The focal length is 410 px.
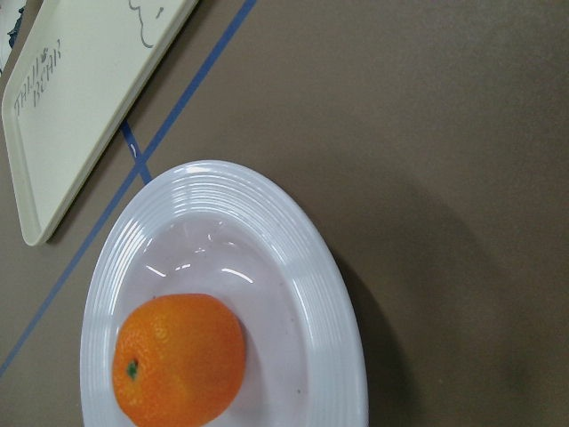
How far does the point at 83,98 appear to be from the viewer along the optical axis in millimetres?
415

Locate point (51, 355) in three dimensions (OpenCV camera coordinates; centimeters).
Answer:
(-23.0, 14.1, 40.2)

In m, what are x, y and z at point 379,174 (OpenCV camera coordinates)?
(0.046, -0.018, 0.201)

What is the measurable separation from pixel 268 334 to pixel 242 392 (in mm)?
37

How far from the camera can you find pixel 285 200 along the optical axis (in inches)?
7.44

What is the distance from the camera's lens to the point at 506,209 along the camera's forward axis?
0.538 feet

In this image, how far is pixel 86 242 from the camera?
38.1 cm

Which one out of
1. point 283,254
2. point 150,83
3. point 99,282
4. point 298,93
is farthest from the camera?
point 150,83

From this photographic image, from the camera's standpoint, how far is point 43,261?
1.435ft

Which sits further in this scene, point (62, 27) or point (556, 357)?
point (62, 27)

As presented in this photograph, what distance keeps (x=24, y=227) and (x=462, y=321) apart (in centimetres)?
45.2

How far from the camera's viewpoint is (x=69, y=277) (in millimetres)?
395

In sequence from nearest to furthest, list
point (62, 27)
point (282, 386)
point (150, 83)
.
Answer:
1. point (282, 386)
2. point (150, 83)
3. point (62, 27)

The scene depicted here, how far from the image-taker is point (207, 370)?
0.201 metres

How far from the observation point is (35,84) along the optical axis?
1.663ft

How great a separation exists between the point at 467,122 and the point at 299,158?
90 millimetres

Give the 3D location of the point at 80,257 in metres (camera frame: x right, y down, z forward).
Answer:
(-0.192, 0.042, 0.385)

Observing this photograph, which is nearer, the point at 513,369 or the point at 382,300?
the point at 513,369

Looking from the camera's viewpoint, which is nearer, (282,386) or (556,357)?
(556,357)

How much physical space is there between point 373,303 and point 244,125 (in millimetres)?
139

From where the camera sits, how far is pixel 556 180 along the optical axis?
6.08 inches

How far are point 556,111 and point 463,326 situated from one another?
92 millimetres

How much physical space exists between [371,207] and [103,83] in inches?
12.22
